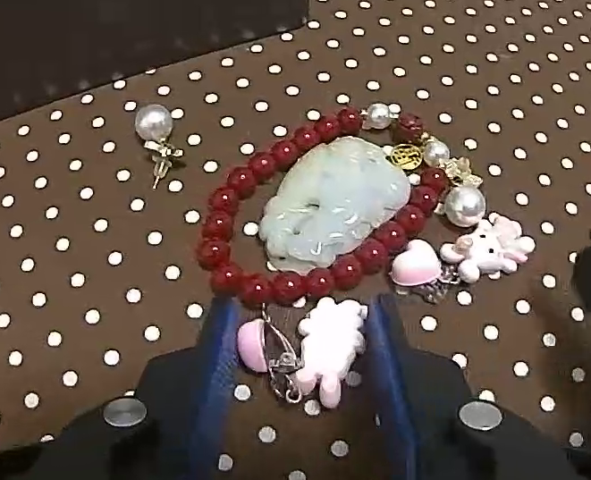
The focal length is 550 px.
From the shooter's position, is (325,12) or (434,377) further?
(325,12)

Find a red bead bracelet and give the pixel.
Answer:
[245, 182]

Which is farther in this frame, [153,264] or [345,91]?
[345,91]

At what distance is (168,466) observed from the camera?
7.4 cm

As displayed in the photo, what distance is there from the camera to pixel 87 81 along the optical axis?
0.168 metres

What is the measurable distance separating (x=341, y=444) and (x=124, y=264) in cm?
7.1

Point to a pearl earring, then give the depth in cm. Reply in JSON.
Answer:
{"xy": [153, 130], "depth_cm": 15.4}

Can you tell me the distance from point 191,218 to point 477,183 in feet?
0.264

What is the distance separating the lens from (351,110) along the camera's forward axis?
0.525 ft

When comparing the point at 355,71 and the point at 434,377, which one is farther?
the point at 355,71

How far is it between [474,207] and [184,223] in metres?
0.078

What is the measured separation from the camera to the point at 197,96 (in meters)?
0.170

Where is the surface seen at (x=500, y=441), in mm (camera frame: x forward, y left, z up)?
(73, -29, -30)

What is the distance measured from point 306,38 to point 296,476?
0.141 m

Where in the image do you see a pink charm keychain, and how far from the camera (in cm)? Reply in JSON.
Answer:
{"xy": [326, 352], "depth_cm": 12.5}

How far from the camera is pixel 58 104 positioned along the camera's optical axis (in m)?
0.168

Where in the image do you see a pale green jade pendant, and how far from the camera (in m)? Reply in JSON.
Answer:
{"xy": [338, 212], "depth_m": 0.141}

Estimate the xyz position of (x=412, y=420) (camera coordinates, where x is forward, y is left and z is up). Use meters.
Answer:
(0.083, -0.018, -0.029)

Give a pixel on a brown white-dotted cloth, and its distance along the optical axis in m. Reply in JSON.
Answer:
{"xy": [482, 1], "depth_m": 0.199}

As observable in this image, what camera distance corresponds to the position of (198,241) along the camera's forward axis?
0.145 metres

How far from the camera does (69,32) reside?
14.9 centimetres

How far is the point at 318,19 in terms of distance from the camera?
0.190 metres
